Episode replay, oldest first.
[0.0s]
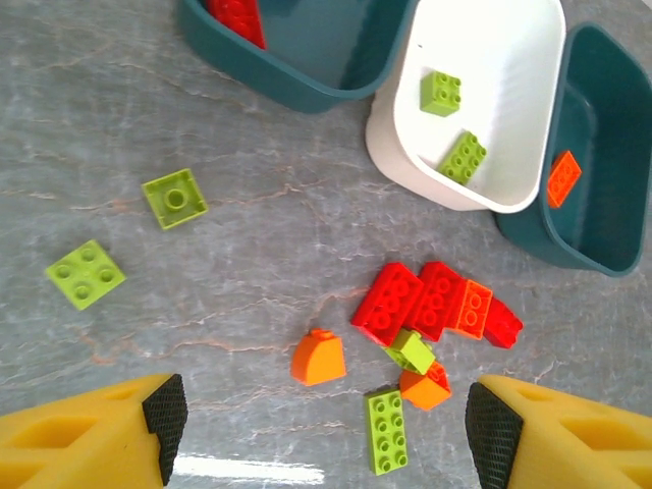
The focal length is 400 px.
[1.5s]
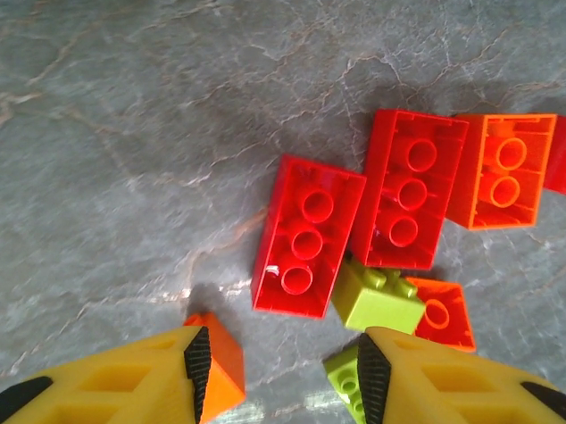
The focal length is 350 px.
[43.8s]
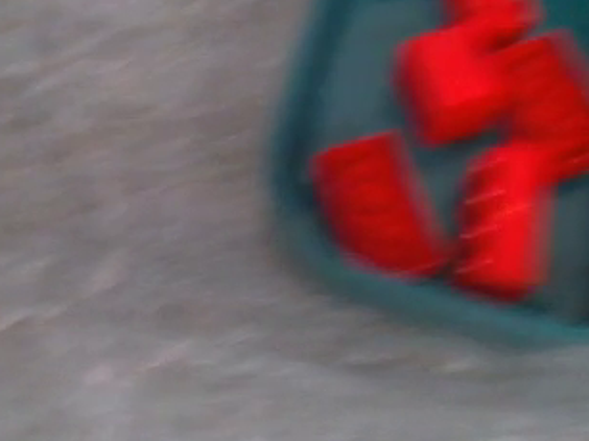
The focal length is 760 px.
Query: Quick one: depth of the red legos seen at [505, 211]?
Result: 0.319 m
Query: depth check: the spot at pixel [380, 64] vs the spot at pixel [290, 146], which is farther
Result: The spot at pixel [380, 64]
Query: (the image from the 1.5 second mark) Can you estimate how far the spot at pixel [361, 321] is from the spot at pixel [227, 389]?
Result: 0.062 m
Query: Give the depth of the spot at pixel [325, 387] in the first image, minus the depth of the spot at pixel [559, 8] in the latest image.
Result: -0.084 m
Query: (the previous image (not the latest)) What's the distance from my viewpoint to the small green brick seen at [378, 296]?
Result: 0.142 m
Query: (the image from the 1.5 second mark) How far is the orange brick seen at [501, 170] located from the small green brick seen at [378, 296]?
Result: 0.076 m
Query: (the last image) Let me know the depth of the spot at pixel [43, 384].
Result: 0.305 m
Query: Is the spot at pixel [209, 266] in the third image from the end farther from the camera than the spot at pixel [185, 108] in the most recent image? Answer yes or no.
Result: No
